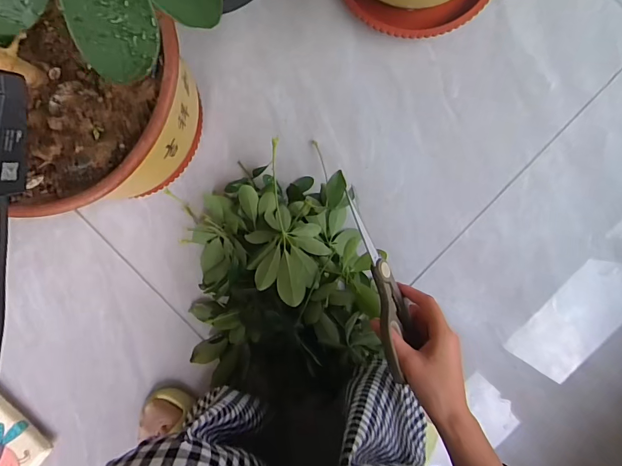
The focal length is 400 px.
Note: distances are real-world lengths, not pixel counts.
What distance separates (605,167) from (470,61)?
0.265 m

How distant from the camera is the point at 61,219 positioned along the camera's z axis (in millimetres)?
651

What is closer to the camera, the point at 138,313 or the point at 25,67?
the point at 25,67

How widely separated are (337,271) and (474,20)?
44.4 centimetres

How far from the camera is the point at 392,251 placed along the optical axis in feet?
2.034

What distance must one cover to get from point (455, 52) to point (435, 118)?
0.383 feet

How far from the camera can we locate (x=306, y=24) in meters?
0.635

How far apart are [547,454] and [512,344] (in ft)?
0.590

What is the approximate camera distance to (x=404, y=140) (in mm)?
611

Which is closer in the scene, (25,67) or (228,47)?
(25,67)

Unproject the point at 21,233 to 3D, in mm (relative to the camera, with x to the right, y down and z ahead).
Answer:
(-477, 1, 654)

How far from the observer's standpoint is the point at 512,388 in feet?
2.013

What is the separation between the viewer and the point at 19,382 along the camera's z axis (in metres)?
0.647

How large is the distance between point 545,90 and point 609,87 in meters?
0.087

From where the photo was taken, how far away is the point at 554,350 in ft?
1.994

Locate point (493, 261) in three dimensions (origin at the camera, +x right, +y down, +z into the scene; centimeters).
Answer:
(28.2, 4.5, 61.1)

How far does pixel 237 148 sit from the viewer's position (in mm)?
630

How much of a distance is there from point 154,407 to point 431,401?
1.394 feet

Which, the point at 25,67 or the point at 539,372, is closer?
the point at 25,67

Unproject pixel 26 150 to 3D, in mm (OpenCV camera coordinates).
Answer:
(-305, -88, 425)

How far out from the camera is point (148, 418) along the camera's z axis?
0.593 m
